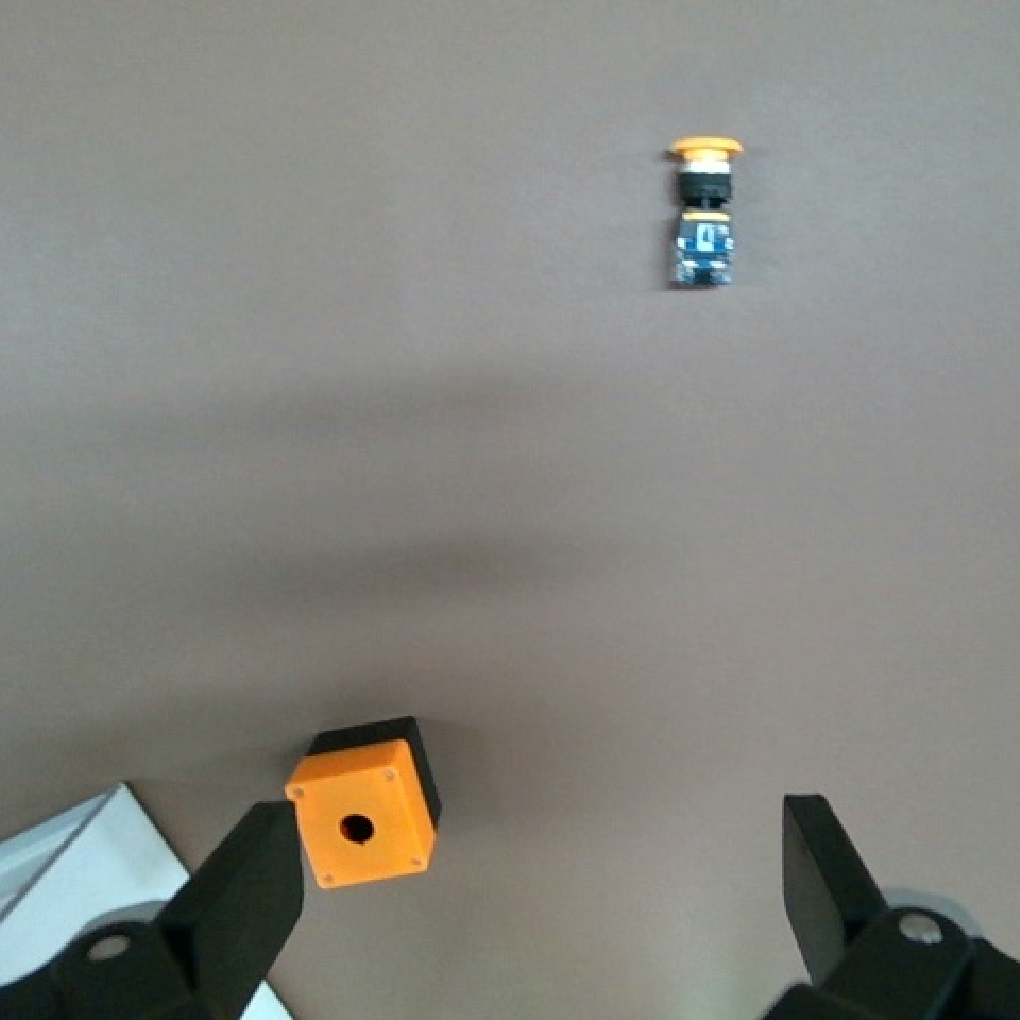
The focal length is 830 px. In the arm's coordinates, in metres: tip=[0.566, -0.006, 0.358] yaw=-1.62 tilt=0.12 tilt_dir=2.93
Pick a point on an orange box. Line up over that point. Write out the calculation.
Orange box: at (362, 804)
Where the gripper would land: (584, 470)
Error right in the image ≈ -0.140 m
Error up in the image ≈ -0.198 m
Image right, in the arm's axes = (cos(yaw), sin(yaw)) = (cos(-1.62), sin(-1.62)) = (-0.049, -0.999)
Image up, in the arm's axes = (-sin(yaw), cos(yaw)) = (0.999, -0.049)
Move = error right × image right + error up × image up = -0.140 × (-0.049, -0.999) + (-0.198) × (0.999, -0.049) = (-0.191, 0.150) m
Goal = tip + move = (0.566, -0.006) + (-0.191, 0.150) = (0.375, 0.144) m
Distance to move = √((-0.191)² + 0.150²) = 0.243 m
Lined up already (within 0.02 m)? 0.243 ≥ 0.02, so no
